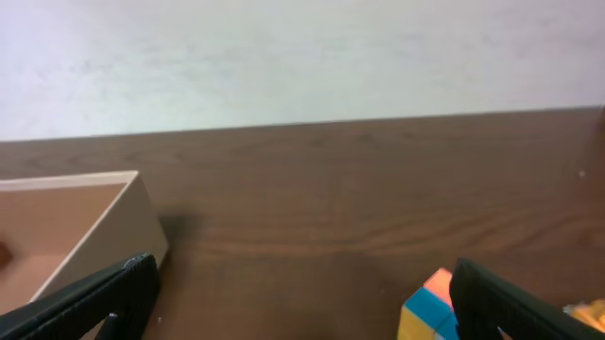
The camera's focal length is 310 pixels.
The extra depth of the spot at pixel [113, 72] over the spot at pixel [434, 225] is 0.22 m.
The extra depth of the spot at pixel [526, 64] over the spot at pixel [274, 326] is 0.28 m.
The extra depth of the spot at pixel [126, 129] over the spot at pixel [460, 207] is 0.26 m.
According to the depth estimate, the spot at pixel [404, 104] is 0.58 m from the camera.
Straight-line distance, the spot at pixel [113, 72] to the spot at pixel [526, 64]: 0.74 m.
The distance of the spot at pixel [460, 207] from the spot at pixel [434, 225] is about 0.05 m.
